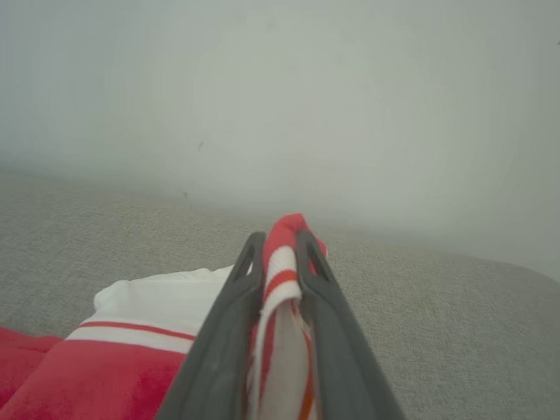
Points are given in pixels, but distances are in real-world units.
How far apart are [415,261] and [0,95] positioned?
0.59 meters

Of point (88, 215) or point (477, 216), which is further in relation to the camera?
point (477, 216)

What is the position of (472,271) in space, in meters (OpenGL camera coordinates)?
(0.197, -0.063, -0.277)

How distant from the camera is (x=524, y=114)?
31.9 cm

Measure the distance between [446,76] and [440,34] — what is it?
0.04 meters

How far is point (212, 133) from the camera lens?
39.7cm

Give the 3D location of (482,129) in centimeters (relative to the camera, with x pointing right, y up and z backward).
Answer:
(24.3, 9.7, -33.6)

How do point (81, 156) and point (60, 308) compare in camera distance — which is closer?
point (60, 308)

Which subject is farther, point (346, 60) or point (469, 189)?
point (469, 189)

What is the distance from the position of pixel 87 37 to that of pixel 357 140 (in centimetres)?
34.9

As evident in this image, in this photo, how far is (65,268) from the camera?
0.23 metres

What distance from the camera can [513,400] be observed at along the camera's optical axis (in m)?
0.17

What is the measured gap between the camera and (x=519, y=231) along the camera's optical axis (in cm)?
39.6

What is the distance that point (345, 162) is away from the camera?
389 mm

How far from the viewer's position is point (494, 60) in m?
0.30

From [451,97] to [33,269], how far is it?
1.449 ft

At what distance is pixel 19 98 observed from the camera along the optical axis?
411 millimetres
